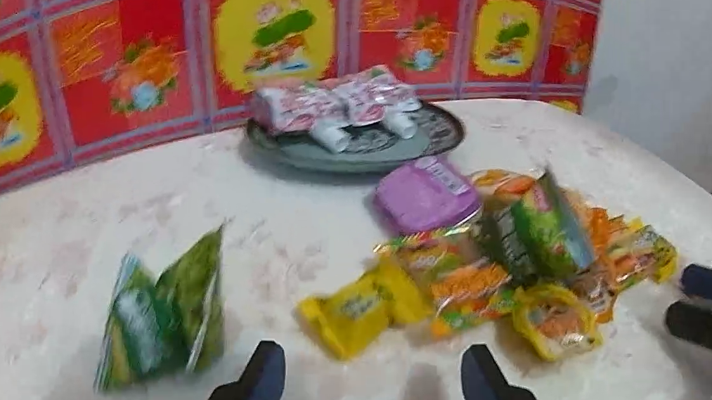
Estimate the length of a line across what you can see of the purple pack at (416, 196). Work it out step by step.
Actual size ≈ 5.3 cm
Opposite edges: (376, 207), (471, 183)
Size in the image = √((471 - 376)² + (207 - 183)²) = 98 px
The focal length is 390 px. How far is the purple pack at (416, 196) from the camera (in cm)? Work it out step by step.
Depth = focal length · actual size / size in the image = 390 · 5.3 / 98 = 21.1 cm
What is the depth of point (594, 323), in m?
0.142
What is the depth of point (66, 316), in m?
0.149
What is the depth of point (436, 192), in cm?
20.5
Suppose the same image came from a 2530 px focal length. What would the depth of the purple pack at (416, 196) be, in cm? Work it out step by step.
Depth = focal length · actual size / size in the image = 2530 · 5.3 / 98 = 136.8 cm
